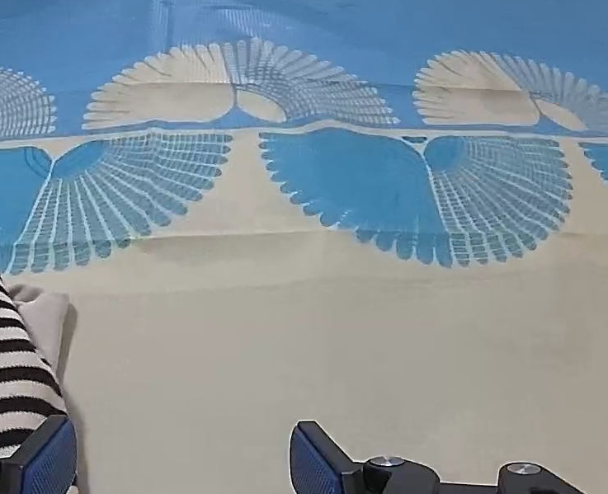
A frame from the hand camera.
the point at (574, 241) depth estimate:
44.1 cm.
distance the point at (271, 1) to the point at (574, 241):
45.8 cm.
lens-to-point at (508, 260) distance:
41.9 cm.
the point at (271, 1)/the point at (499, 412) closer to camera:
The point at (499, 412).
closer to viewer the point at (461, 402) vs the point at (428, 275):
The point at (461, 402).
